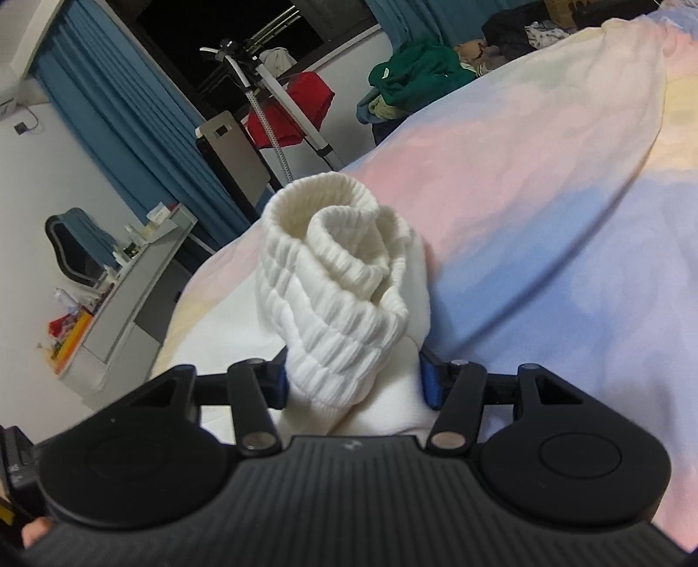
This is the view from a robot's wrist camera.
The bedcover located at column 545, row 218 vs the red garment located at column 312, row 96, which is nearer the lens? The bedcover.
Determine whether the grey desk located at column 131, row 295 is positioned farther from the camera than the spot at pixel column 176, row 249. No.
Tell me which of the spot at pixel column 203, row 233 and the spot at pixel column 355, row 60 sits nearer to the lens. The spot at pixel column 355, row 60.
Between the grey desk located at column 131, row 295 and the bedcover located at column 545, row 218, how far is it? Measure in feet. 5.4 ft.
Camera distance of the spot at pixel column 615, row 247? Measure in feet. 0.6 ft.
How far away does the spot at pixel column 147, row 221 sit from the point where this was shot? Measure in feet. 6.6 ft.
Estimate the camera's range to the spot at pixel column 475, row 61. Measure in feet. 3.7 ft.
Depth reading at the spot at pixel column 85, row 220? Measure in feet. 5.0 ft.
